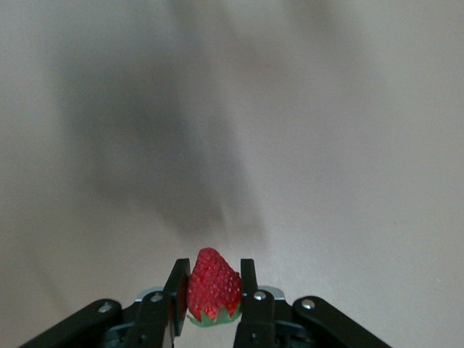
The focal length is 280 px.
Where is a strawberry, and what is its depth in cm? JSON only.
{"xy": [214, 284], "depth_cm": 14.1}
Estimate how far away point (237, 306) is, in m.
0.137
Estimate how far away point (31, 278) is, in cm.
20.2
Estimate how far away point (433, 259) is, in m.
0.211
